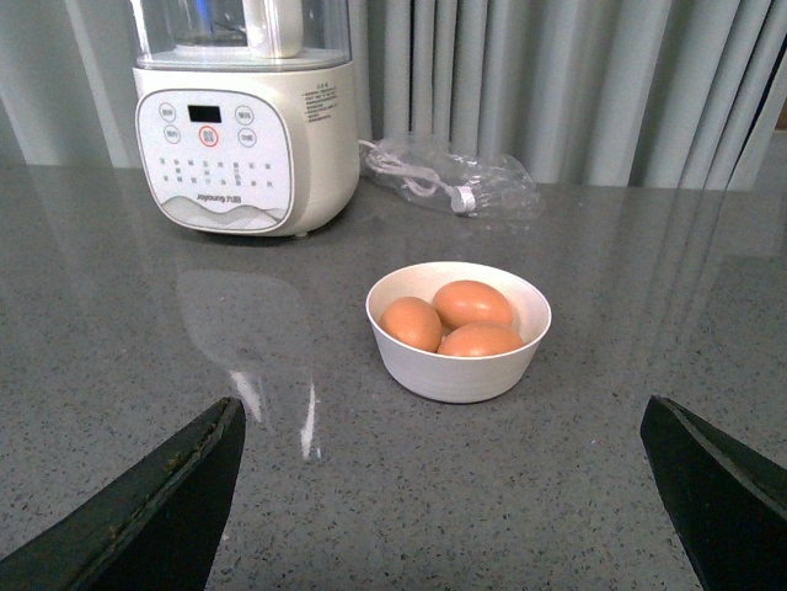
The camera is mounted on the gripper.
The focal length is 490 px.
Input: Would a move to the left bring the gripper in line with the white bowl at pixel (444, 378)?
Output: no
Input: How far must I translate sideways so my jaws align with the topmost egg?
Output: It's 3.8 centimeters right.
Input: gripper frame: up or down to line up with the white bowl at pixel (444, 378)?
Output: The gripper should go down.
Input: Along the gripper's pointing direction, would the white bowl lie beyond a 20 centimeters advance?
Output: no
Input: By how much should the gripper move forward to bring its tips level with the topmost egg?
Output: Still 21.3 centimeters.
